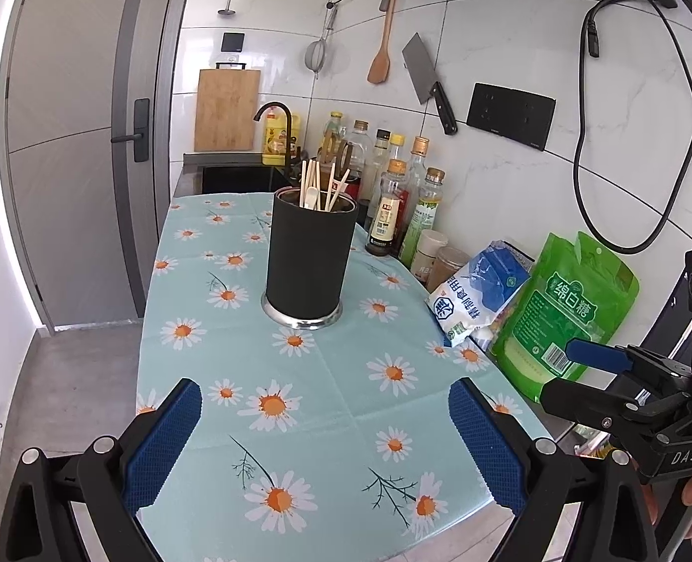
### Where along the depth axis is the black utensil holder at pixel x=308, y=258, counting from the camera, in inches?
14.1 inches.

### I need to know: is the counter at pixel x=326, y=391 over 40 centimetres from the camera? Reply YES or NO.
NO.

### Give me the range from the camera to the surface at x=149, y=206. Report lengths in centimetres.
114.2 centimetres.

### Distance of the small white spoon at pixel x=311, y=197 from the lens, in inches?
15.8 inches.

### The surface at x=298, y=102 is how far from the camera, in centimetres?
116.0 centimetres.

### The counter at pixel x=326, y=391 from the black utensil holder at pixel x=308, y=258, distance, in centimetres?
15.4 centimetres.

